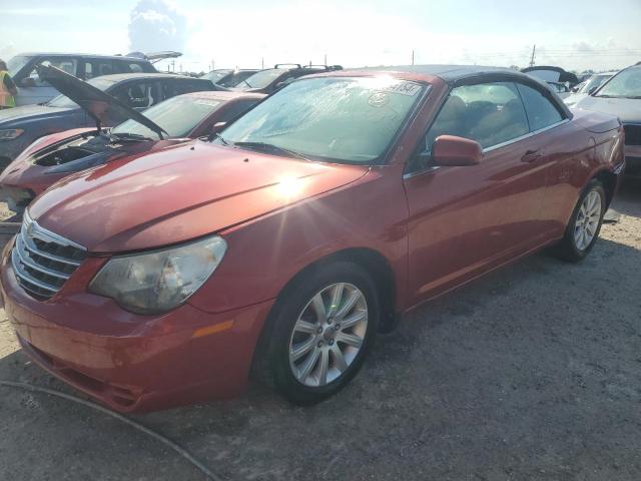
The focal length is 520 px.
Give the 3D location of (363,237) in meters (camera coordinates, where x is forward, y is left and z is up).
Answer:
(2.44, -0.20, 0.01)

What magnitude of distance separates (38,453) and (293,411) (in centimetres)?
110

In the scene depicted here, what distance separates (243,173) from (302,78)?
1517 mm

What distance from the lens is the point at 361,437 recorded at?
2.32 metres

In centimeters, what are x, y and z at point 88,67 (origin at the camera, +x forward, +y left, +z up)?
(880, 390, 290)

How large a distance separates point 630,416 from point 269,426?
1.72 m

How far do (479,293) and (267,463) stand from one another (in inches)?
88.1

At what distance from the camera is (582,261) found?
14.7 ft

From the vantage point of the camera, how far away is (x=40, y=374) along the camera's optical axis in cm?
271

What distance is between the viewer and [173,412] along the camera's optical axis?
2.46 metres

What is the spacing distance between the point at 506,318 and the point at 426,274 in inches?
37.2

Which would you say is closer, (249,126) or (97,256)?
(97,256)

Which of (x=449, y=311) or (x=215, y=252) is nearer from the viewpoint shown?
(x=215, y=252)

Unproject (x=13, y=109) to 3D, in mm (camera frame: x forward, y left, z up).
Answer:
(6836, 4011, 1708)

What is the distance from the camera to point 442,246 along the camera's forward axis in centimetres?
289

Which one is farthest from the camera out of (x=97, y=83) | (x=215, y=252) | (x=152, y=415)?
(x=97, y=83)

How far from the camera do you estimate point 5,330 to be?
312 centimetres

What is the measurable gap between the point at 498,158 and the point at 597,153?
1.45 m

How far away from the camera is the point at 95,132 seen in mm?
5402

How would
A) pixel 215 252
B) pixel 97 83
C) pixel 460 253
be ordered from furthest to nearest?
pixel 97 83, pixel 460 253, pixel 215 252

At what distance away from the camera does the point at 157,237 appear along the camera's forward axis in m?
2.03

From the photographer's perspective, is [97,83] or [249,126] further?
[97,83]

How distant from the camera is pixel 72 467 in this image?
2109 mm
